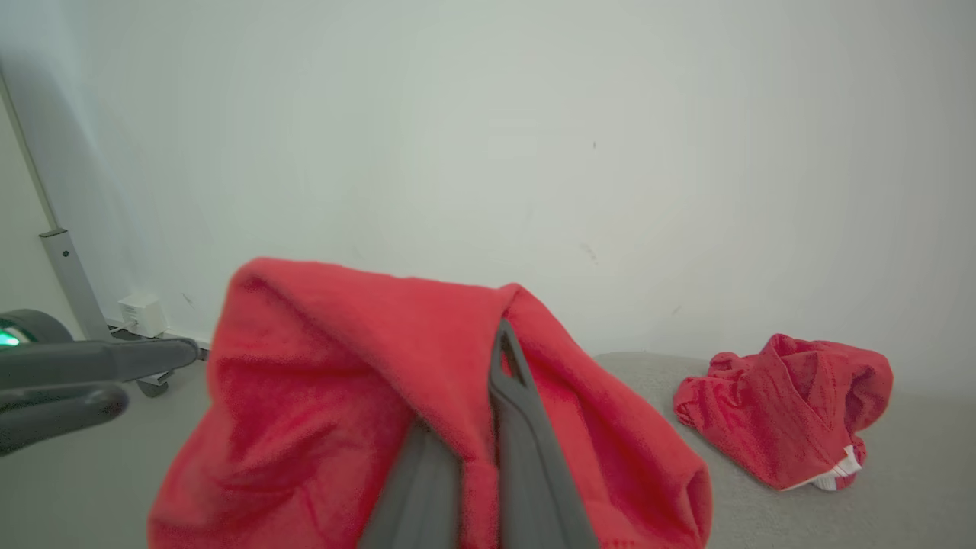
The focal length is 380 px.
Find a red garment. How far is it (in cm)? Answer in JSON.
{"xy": [781, 402], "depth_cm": 31.0}
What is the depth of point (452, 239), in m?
0.67
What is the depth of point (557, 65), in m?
0.53
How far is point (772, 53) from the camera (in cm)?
46.5
